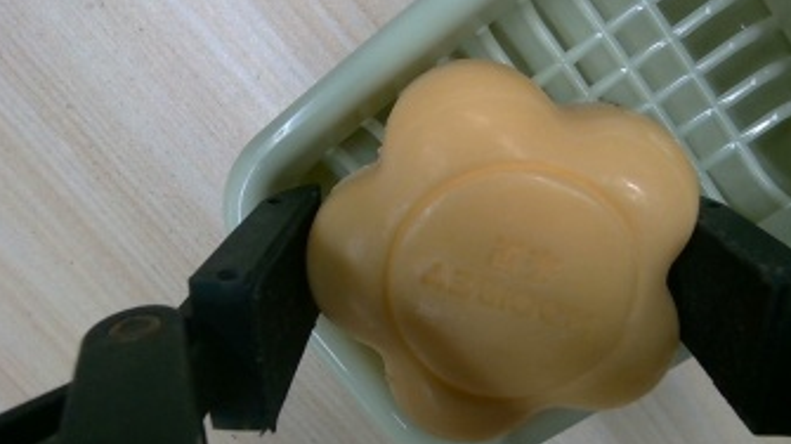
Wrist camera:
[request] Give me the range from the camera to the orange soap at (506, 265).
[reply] Around 7.2 cm.
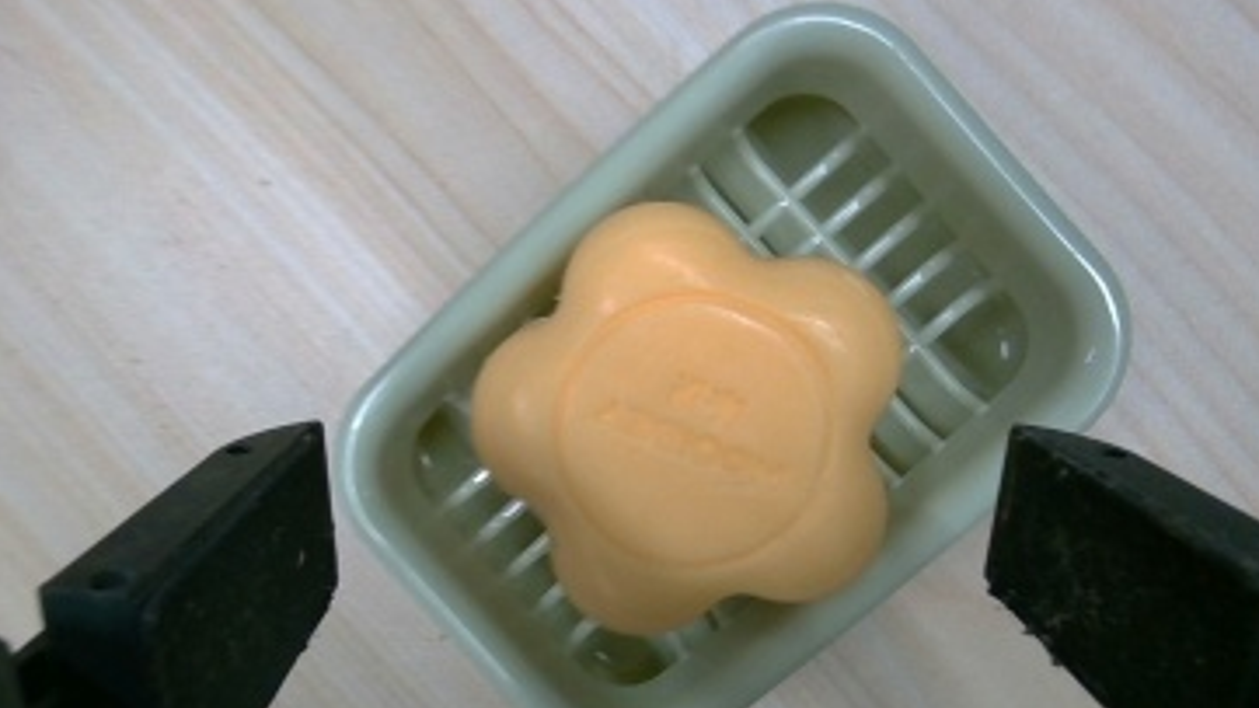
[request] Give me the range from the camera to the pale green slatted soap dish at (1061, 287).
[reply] Around 12.3 cm.
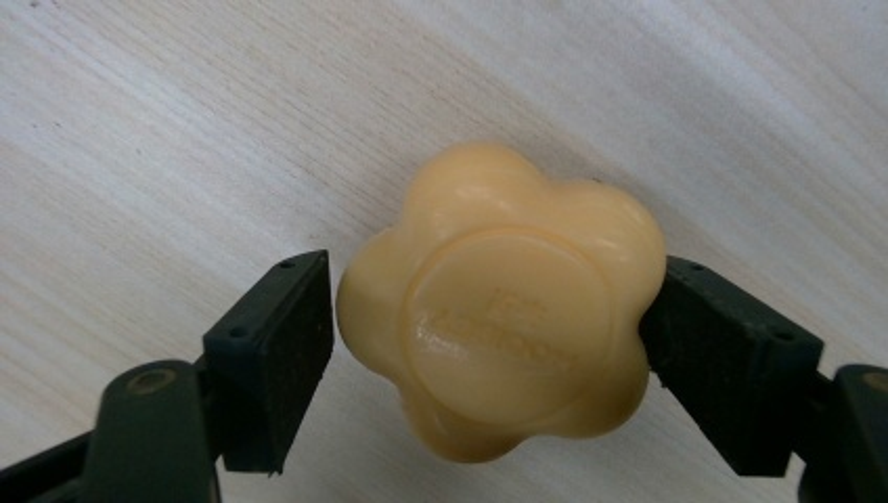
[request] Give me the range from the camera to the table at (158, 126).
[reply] Around 11.2 cm.
